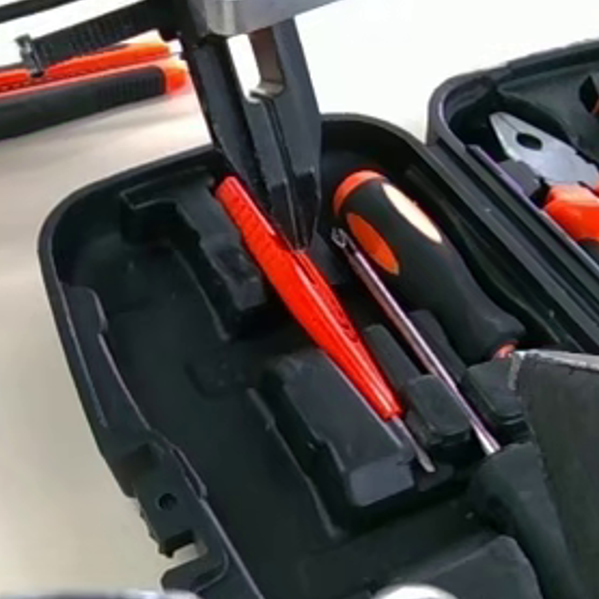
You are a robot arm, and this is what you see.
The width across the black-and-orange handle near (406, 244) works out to 2 cm.
